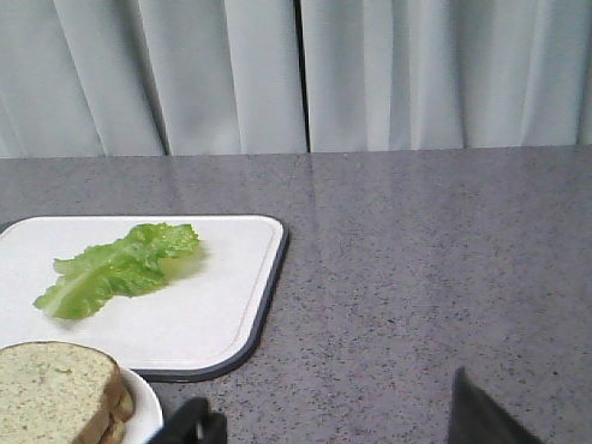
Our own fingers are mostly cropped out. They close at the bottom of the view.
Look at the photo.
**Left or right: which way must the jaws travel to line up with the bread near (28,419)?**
Hmm, left.

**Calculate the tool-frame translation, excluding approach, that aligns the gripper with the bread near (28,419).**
Go 17.9 centimeters left and 13.4 centimeters down.

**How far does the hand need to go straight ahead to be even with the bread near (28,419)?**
Around 20.2 centimeters to go.

